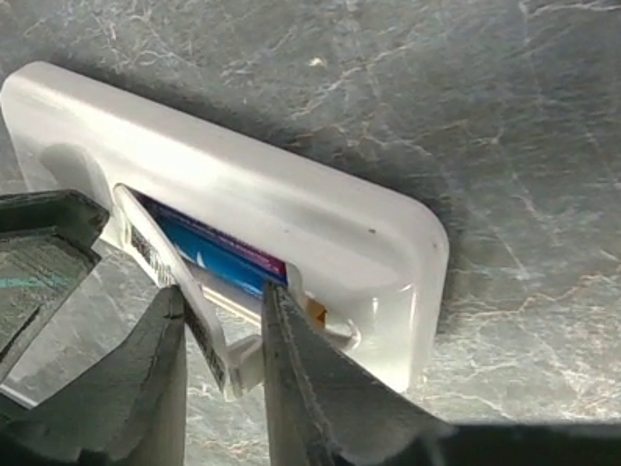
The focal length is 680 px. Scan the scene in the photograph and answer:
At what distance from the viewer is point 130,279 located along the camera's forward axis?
0.753ft

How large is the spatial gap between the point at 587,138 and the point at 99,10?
11.5cm

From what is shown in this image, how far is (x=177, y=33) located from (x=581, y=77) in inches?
3.39

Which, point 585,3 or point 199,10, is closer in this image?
point 585,3

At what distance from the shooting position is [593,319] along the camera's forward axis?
0.433 ft

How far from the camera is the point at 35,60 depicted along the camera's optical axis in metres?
0.19

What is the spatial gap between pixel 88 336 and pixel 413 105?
20.3cm

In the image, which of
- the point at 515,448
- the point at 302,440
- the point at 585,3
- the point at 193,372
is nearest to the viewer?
the point at 515,448

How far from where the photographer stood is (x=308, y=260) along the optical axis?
14.1 centimetres

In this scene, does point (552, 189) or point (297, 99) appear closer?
point (552, 189)

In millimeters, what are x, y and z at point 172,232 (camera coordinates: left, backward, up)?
(33, -160, 0)

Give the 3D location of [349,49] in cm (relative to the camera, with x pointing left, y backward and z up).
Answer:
(-0.7, -12.8, 3.5)

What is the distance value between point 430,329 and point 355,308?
1.8 centimetres

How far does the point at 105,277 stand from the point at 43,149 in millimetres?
73

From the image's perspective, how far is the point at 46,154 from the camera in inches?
7.03

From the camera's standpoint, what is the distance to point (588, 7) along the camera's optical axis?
101mm

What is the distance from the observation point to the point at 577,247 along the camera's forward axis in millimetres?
125

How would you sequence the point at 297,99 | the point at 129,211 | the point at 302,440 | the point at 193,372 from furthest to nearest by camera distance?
the point at 193,372 → the point at 129,211 → the point at 297,99 → the point at 302,440

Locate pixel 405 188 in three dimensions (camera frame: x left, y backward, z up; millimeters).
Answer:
(-19, -139, 9)

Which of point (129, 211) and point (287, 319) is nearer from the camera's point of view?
point (287, 319)

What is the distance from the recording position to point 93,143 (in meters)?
0.17

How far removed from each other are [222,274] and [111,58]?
6.4cm

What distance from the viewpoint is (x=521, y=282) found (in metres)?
0.14
